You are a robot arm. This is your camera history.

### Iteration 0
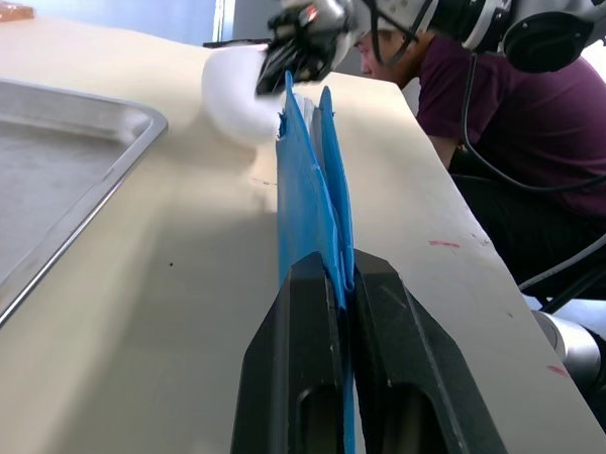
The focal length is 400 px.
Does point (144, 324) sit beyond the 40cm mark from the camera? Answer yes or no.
no
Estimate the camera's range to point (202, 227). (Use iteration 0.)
approximately 22.7cm
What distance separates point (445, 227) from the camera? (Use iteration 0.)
approximately 28.1cm

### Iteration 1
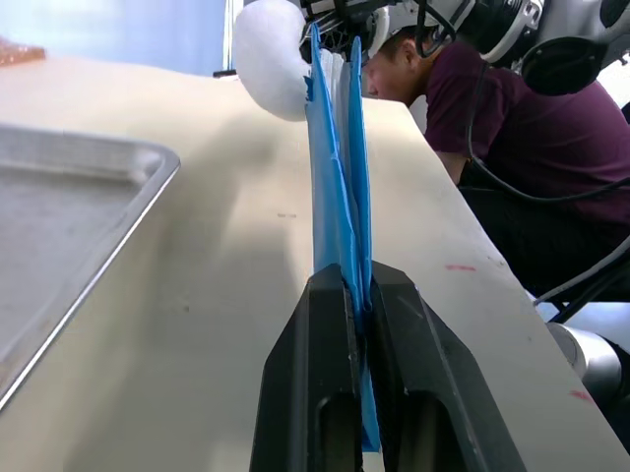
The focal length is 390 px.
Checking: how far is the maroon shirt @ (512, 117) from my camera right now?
approximately 82.0cm

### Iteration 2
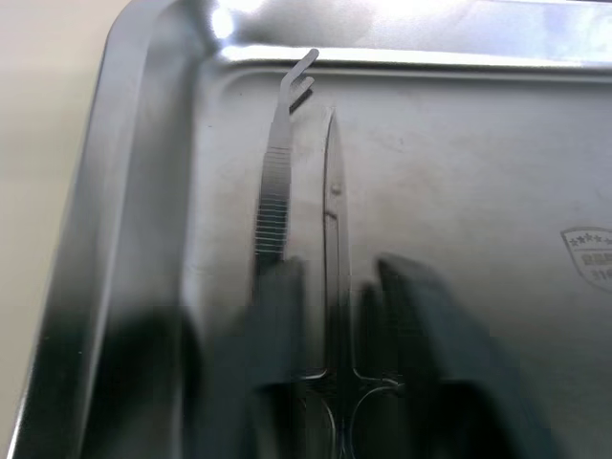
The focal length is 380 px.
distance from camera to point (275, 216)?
approximately 11.8cm
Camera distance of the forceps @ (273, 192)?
approximately 12.3cm
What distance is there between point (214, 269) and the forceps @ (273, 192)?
approximately 3.1cm
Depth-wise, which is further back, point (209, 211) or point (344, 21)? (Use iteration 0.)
point (344, 21)
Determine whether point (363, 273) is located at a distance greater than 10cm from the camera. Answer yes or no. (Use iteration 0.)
no
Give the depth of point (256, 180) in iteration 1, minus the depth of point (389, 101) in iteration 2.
17.7cm
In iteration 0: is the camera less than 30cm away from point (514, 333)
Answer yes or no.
yes
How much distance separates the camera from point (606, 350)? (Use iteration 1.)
approximately 35.0cm
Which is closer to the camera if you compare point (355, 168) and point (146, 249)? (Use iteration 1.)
point (355, 168)
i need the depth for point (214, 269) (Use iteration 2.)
approximately 11.0cm
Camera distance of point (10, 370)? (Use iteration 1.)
approximately 14.3cm
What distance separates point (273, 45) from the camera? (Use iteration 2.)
approximately 14.5cm
